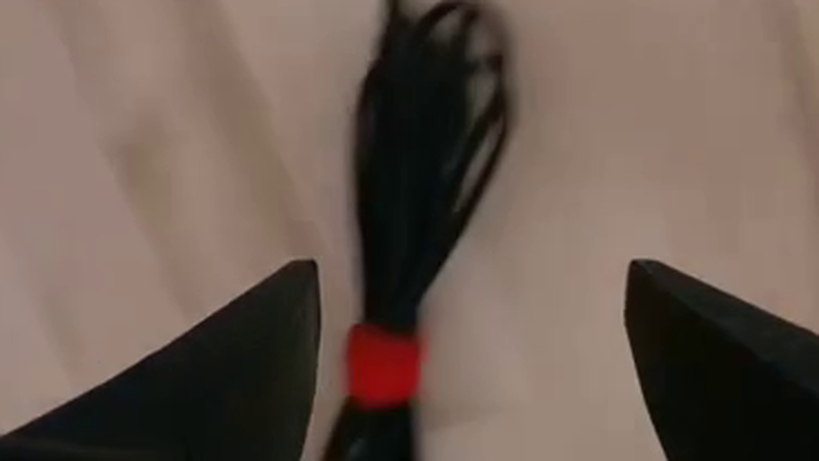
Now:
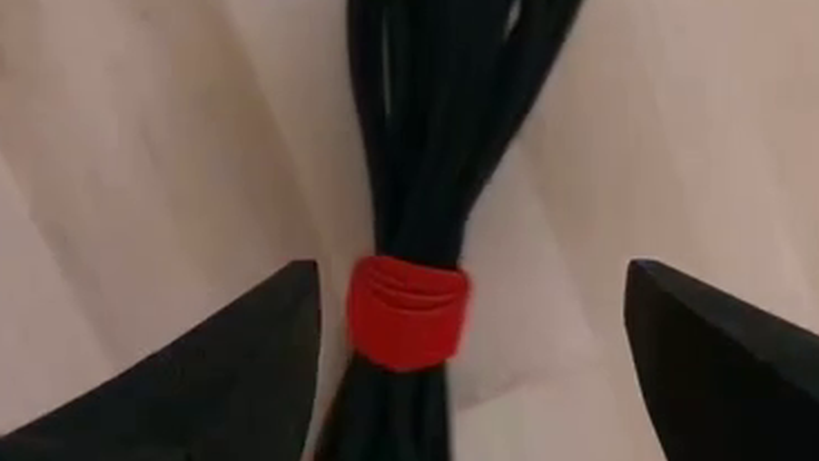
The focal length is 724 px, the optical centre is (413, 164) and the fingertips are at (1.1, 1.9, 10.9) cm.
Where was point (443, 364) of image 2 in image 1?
[408, 401]
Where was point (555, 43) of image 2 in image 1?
[484, 180]
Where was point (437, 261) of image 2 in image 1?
[402, 329]
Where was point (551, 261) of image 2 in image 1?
[493, 330]
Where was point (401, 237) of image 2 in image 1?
[378, 309]
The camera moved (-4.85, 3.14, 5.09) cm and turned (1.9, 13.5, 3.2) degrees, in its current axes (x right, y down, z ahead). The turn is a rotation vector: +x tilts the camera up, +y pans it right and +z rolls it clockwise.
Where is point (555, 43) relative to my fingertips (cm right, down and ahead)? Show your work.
Same point in image 1: (484, 180)
Lens distortion: small
With the camera's turn undone = (484, 180) rotated by (-1.9, -13.5, -3.2) degrees = (314, 205)
Disparity in x = 314 - 555 = -241 px
Pixels from centre = 314 - 413 = -99 px
Depth = (focal length * move right - pixels from centre * move ahead) / disparity = (724 * (-4.85) - (-99) * 5.09) / (-241) = (-3511.4 - (-503.91)) / (-241) = -3007.49 / (-241) = 12.5 cm
Right of the camera = (x - centre x) * depth / focal length = (555 - 413) * 12.5 / 724 = 2.5 cm
Down from the camera = (y - centre y) * depth / focal length = (43 - 164) * 12.5 / 724 = -2.1 cm
From the fingertips = (right, down, depth) - fingertips = (2.5, -2.1, 12.5) - (1.1, 1.9, 10.9) = (1.4, -4.0, 1.6) cm
Between the fingers? no
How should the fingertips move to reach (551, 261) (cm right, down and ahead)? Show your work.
Same point in image 1: (493, 330)
Lens distortion: small
With the camera's turn undone = (493, 330) rotated by (-1.9, -13.5, -3.2) degrees = (332, 356)
Disparity in x = 332 - 551 = -219 px
Pixels from centre = 332 - 413 = -81 px
Depth = (focal length * move right - pixels from centre * move ahead) / disparity = (724 * (-4.85) - (-81) * 5.09) / (-219) = (-3511.4 - (-412.29)) / (-219) = -3099.11 / (-219) = 14.2 cm
Right of the camera = (x - centre x) * depth / focal length = (551 - 413) * 14.2 / 724 = 2.7 cm
Down from the camera = (y - centre y) * depth / focal length = (261 - 164) * 14.2 / 724 = 1.9 cm
From the fingertips = (right, down, depth) - fingertips = (2.7, 1.9, 14.2) - (1.1, 1.9, 10.9) = (1.6, 0.0, 3.3) cm
Between the fingers? no
